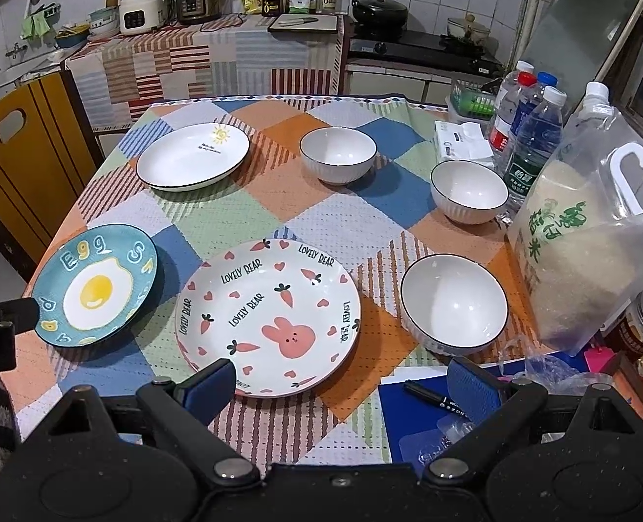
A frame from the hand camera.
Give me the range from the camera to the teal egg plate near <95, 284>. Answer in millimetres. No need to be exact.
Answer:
427 millimeters
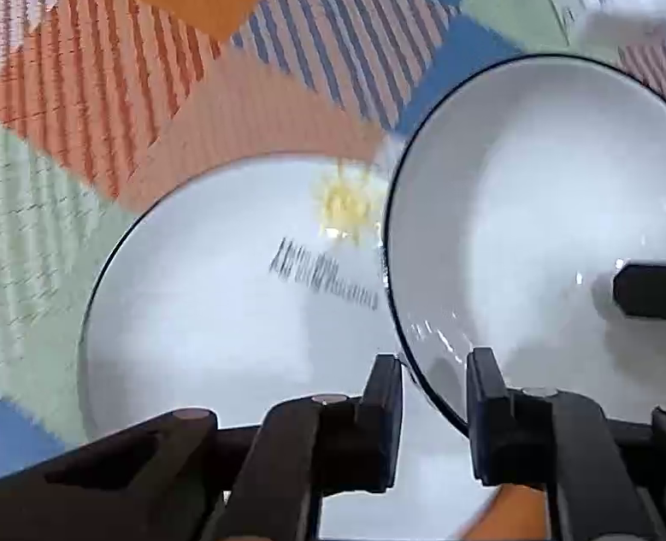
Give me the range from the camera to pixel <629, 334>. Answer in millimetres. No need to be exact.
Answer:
188 millimeters
